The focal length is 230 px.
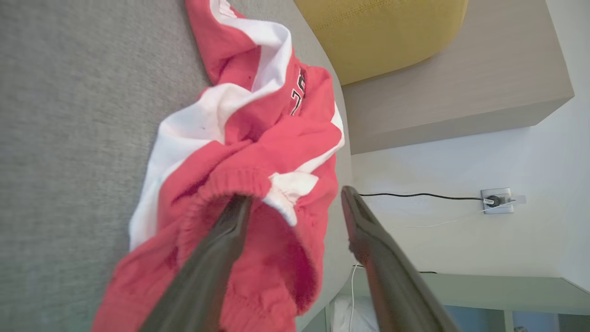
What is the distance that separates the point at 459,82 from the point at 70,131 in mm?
810

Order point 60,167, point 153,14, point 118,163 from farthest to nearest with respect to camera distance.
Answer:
point 153,14
point 118,163
point 60,167

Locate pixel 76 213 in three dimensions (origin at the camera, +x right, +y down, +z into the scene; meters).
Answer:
(-0.098, 0.017, 0.096)

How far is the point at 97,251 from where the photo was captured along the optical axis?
0.341 feet

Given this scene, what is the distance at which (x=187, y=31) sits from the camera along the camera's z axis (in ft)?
0.528

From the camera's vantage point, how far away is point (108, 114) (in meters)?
0.110

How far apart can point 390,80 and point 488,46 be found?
262mm

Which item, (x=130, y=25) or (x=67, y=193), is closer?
(x=67, y=193)

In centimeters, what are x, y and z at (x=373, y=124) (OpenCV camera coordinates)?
(25.4, -16.6, 72.7)

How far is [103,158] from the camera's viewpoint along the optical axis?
0.107 metres

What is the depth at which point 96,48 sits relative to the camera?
10.5 cm

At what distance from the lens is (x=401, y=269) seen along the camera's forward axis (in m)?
0.066

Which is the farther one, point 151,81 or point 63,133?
point 151,81

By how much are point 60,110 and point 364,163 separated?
1011 millimetres

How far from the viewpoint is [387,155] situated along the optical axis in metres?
0.963

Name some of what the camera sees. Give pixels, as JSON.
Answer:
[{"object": "garment", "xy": [258, 138]}]

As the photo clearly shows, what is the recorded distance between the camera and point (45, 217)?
0.086 m
